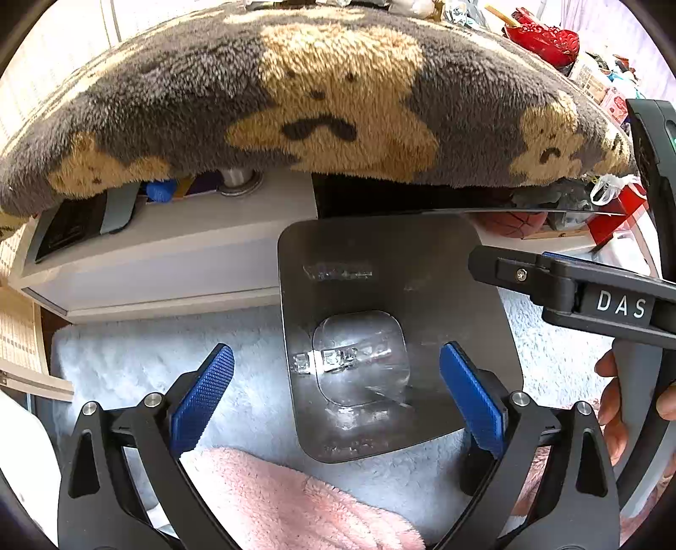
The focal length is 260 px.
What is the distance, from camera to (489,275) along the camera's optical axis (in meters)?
0.113

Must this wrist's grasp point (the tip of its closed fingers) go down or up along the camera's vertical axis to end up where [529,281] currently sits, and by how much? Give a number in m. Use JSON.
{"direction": "up", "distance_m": 0.031}

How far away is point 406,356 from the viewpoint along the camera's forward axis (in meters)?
0.188

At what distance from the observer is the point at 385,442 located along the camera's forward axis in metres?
0.155

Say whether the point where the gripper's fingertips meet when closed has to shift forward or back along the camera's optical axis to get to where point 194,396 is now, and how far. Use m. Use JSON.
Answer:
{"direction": "back", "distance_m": 0.060}

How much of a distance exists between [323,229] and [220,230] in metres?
0.100

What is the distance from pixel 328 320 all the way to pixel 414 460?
0.333m

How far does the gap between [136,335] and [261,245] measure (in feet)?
1.184

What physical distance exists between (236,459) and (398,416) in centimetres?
25.3

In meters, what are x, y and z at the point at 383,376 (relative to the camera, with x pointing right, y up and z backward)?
(0.033, -0.076, -0.179)

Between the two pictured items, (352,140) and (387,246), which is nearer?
(352,140)

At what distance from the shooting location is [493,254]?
4.40 inches

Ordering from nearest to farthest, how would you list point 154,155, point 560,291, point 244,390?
point 560,291 < point 154,155 < point 244,390

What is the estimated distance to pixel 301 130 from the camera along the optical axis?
124mm

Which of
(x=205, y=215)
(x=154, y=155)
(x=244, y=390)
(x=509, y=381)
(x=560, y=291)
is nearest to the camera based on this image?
(x=560, y=291)

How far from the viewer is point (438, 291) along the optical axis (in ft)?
0.697

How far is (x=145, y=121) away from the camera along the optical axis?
0.277ft

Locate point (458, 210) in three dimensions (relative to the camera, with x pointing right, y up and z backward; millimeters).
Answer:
(133, 68, -262)

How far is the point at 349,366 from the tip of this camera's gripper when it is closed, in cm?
5.9

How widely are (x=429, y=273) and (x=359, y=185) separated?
0.367 ft

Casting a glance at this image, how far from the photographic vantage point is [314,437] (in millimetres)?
152

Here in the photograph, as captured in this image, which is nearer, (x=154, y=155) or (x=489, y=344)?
(x=154, y=155)

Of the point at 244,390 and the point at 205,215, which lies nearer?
the point at 205,215

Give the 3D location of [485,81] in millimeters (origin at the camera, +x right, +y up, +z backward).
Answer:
(83, 108, -100)

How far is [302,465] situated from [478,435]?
36.8 centimetres

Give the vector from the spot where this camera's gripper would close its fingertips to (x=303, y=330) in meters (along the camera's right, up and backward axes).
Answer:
(-0.025, -0.007, -0.055)

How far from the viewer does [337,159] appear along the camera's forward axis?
15.0 cm
